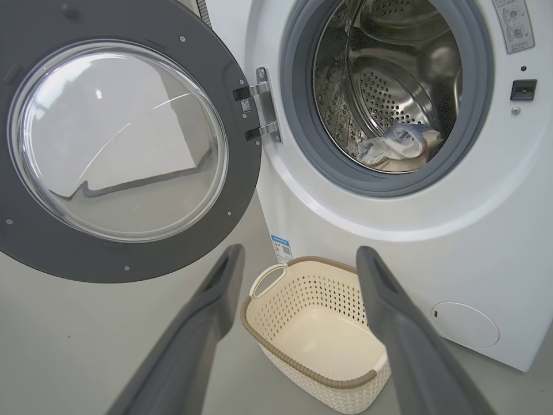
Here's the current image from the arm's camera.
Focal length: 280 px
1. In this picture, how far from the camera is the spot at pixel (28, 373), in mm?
686 mm or so.
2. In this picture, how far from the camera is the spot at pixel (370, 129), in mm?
710 mm or so.
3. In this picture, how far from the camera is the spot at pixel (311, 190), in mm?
566 mm or so.
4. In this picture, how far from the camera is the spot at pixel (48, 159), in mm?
370 mm or so.
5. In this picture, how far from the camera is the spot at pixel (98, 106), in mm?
378 mm or so.
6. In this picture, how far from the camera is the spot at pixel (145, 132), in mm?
420 mm or so.
